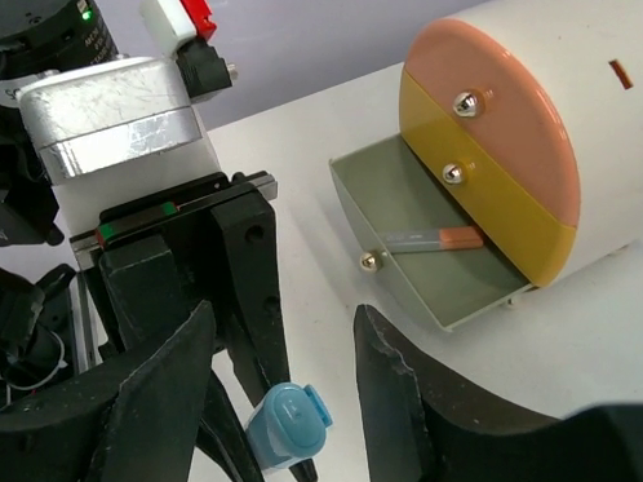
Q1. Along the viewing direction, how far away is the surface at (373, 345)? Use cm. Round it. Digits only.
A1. 11

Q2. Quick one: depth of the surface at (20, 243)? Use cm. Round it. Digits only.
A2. 27

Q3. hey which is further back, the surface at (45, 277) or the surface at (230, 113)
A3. surface at (230, 113)

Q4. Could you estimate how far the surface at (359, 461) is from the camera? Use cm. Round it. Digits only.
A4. 44

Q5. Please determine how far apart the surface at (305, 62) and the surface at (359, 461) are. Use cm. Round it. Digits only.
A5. 57

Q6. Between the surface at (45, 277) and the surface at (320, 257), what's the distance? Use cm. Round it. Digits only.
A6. 30

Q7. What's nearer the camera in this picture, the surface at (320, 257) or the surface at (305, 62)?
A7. surface at (320, 257)

